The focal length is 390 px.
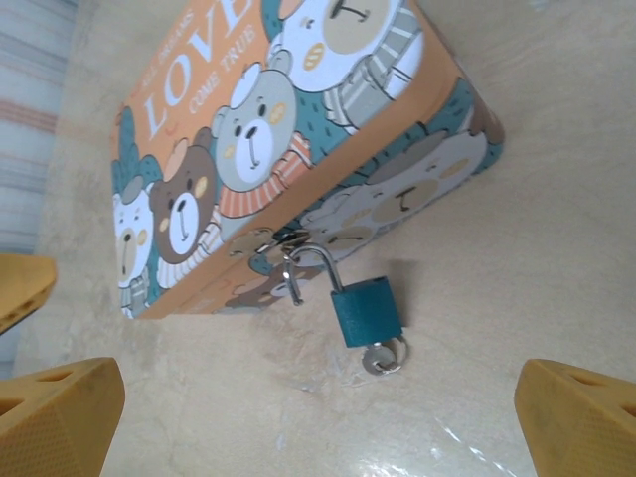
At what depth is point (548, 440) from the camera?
3.25 inches

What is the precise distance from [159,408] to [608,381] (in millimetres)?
293

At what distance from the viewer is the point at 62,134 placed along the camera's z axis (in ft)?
1.942

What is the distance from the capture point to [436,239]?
0.162 m

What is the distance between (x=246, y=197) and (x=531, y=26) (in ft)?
0.414

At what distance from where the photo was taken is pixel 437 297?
0.158 metres

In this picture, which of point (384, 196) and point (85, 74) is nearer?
point (384, 196)

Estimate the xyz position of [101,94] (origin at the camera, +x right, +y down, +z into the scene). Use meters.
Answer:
(-0.271, -0.179, 0.492)

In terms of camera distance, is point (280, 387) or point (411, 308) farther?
point (280, 387)

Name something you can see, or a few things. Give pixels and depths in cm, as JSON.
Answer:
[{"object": "tin", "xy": [298, 119], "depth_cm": 12.0}]

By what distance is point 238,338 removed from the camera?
0.240 m

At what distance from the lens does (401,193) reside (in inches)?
5.84

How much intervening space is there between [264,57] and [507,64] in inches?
3.72

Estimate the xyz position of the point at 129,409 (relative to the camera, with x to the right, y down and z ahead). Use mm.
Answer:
(-154, 144, 321)

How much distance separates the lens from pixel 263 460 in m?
0.211

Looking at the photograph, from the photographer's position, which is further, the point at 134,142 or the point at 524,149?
the point at 134,142

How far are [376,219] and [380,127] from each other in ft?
0.198

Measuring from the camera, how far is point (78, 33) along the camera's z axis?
2.039 feet
